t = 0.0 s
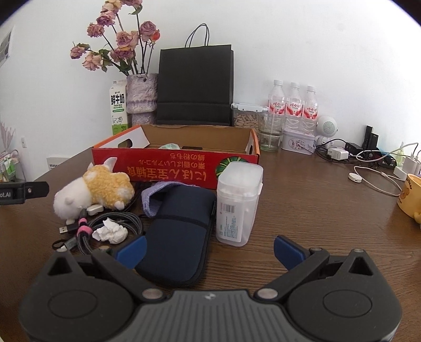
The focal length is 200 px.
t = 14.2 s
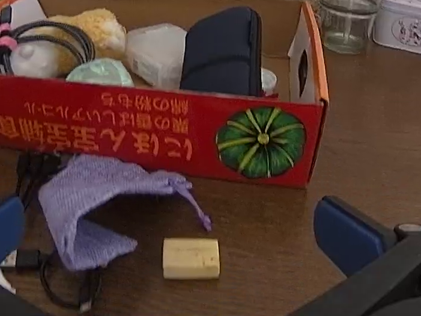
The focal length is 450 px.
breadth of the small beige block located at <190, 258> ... 3.2cm
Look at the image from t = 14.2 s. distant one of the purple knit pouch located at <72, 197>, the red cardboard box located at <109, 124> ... the red cardboard box
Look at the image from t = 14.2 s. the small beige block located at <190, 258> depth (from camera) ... 23.5cm
